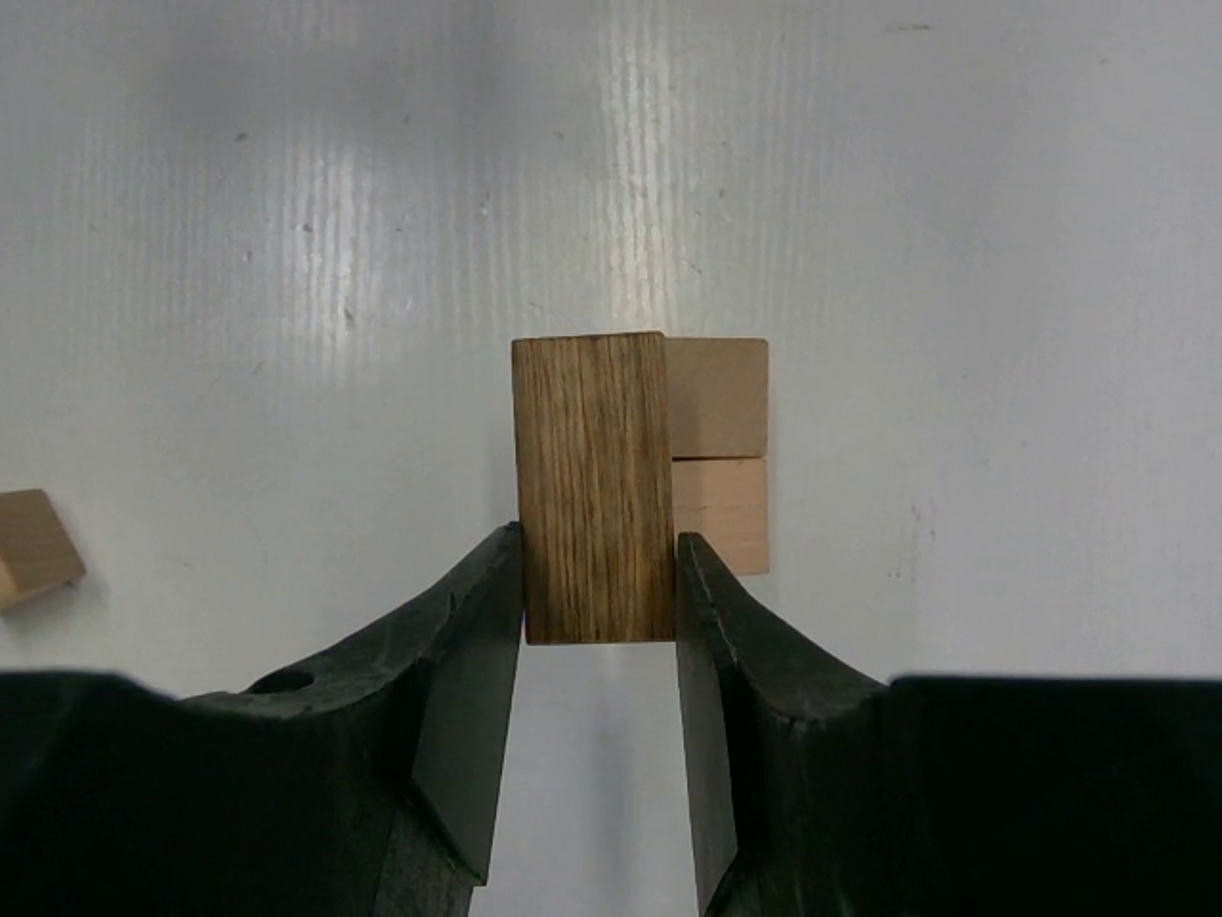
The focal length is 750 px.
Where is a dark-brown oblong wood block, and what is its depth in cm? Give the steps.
Pixel: (592, 428)
Endpoints: (588, 337), (600, 640)
Span in pixels = √((600 − 588)² + (640 − 337)²) = 303 px
True span ≈ 5.8 cm
Distance from the camera = focal length × true span ÷ span in pixels = 750 × 5.8 ÷ 303 = 14.4 cm
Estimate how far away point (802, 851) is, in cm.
5.3
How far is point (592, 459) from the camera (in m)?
0.144
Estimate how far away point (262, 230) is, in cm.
23.3
